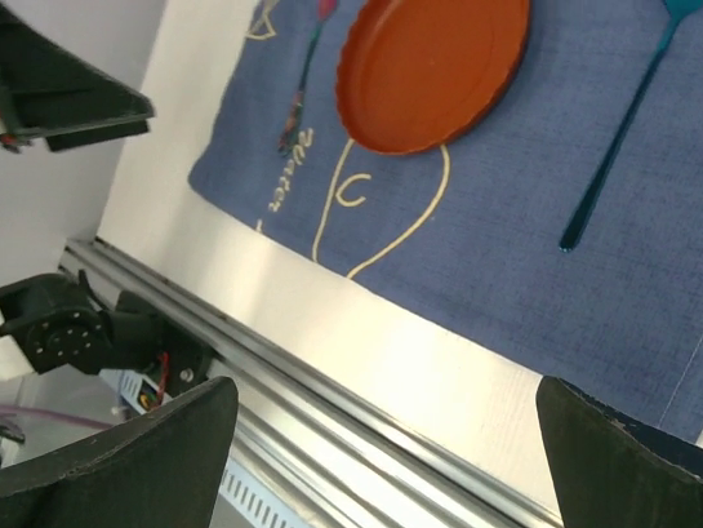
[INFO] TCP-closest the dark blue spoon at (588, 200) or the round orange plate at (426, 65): dark blue spoon
